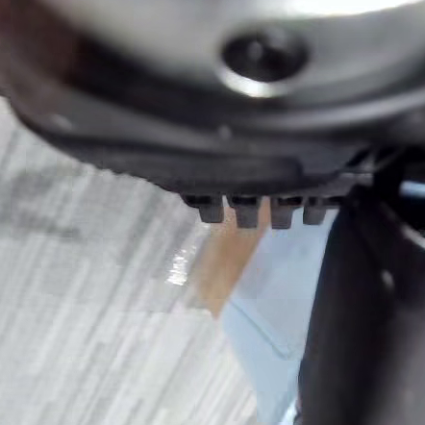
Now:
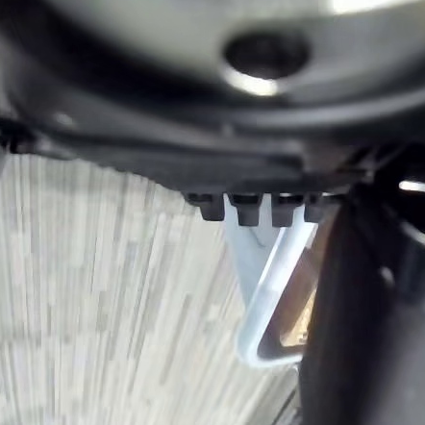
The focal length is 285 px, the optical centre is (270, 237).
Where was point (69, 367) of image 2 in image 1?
out of view
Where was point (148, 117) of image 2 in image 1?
on the gripper
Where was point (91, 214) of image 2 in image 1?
[109, 303]
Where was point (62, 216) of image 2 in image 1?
[82, 306]
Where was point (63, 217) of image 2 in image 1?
[83, 307]
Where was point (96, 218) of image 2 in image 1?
[112, 307]
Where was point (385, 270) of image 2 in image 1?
on the gripper
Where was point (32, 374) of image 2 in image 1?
out of view
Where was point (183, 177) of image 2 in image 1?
on the gripper
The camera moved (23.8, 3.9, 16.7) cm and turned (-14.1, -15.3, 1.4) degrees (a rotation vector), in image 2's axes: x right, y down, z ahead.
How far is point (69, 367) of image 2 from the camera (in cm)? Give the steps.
Match in image 1: out of view, so can't triangulate
Depth by eye: about 105.5 cm
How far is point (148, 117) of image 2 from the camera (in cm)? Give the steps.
Match in image 1: it moves with the camera, so can't triangulate
Depth by eye: about 4.5 cm
